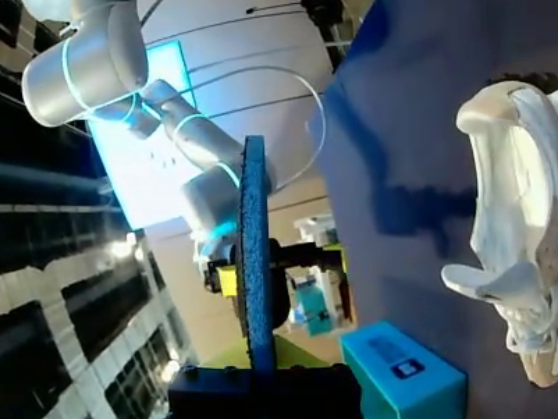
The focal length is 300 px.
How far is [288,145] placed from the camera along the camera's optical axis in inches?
88.26

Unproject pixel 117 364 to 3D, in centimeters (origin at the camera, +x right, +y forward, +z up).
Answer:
(-310.5, 449.0, -296.2)

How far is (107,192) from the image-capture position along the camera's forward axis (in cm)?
585.1

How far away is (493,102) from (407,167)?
1.100 feet

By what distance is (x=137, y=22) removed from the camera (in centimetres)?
32.2

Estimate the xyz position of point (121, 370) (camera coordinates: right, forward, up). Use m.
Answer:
(-3.066, 4.532, -3.142)

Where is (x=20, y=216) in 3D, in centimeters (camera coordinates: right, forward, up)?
(-404.7, 329.2, -4.5)

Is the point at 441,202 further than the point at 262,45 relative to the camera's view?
No

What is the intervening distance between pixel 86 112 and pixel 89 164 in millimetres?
6320

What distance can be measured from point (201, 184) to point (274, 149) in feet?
5.946

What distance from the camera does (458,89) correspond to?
296 millimetres

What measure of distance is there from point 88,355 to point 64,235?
2.172 metres

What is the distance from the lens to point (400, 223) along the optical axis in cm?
55.7

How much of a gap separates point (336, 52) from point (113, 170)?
1927 millimetres

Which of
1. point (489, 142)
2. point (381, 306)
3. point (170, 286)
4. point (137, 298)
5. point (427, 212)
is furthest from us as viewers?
point (137, 298)

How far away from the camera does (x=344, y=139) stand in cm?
74.4

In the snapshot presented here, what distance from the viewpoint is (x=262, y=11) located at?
6.736 feet

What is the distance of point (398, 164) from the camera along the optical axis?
50.6cm

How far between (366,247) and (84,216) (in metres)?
5.788

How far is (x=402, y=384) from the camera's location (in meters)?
0.416

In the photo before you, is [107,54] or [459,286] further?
[107,54]

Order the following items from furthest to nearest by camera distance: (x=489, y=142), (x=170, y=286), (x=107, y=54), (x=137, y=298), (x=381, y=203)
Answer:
(x=137, y=298) > (x=170, y=286) > (x=381, y=203) > (x=107, y=54) > (x=489, y=142)

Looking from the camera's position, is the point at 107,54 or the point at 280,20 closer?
the point at 107,54
